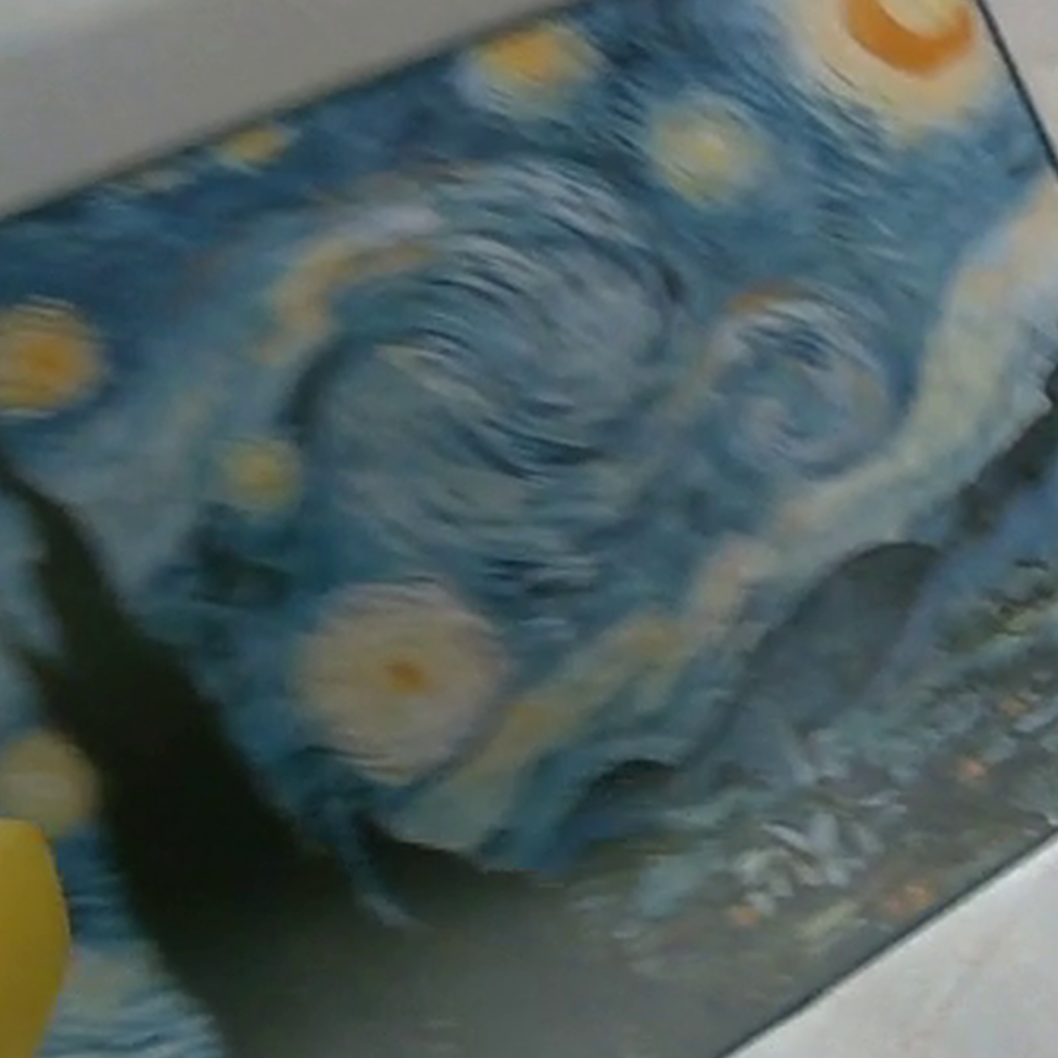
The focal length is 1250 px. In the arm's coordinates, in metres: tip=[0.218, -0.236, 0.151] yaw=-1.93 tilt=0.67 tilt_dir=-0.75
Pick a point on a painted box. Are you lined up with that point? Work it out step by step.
Painted box: pixel (568, 571)
Where the gripper would land if lowered vertically: (537, 782)
Gap right in the image ≈ 0.004 m
Gap up in the image ≈ 0.025 m
Image right, in the arm's axes = (cos(yaw), sin(yaw)) = (cos(-1.93), sin(-1.93)) = (-0.352, -0.936)
Image up, in the arm's axes = (-sin(yaw), cos(yaw)) = (0.936, -0.352)
Move = gap right × image right + gap up × image up = 0.004 × (-0.352, -0.936) + 0.025 × (0.936, -0.352) = (0.022, -0.013) m
New position = tip + move = (0.218, -0.236) + (0.022, -0.013) = (0.240, -0.249) m
Distance to move = √(0.022² + (-0.013)²) = 0.026 m
Lined up (within 0.02 m)? 0.026 ≥ 0.02, so no
